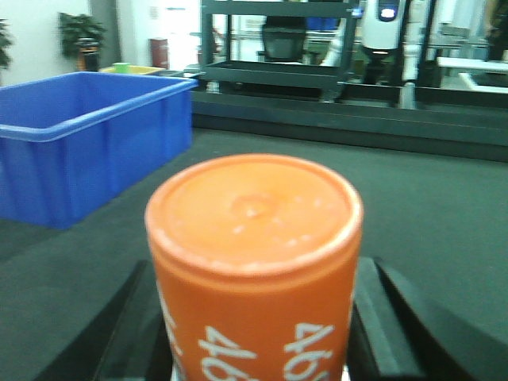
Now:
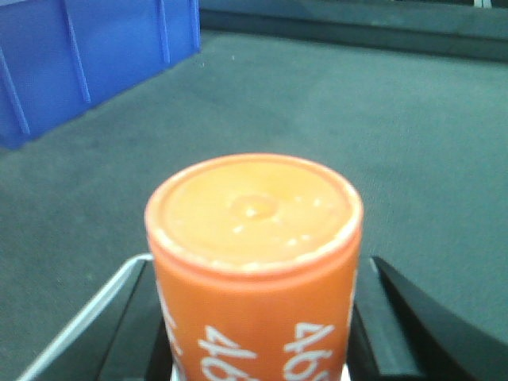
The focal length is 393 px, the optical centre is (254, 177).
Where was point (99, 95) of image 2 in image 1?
[121, 186]
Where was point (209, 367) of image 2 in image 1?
moved
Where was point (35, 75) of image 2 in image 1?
[84, 177]
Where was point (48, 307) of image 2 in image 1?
hidden
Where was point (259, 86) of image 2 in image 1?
hidden
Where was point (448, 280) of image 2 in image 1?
hidden
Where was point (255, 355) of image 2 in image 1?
moved
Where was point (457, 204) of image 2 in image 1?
hidden
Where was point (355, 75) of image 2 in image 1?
hidden
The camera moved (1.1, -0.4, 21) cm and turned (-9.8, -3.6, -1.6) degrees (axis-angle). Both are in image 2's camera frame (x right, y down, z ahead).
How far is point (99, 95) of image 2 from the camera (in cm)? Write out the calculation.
Same point in image 1: (121, 186)
Lens distortion: small
With the camera's turn undone = (121, 186) rotated by (9.8, 3.6, 1.6) degrees = (147, 115)
Parallax in x = 147 - 99 = 48 px
Pixels from centre = 147 - 254 = -107 px
Depth = (focal length × move right - pixels from centre × move ahead) / parallax = (393 × 1.1 - (-107) × 21) / 48 = (432.3 - (-2247)) / 48 = 2679.3 / 48 = 55.8 cm
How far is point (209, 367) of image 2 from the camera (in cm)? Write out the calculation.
Same point in image 1: it moved, so can't triangulate
Depth by eye ≈ 7.5 cm
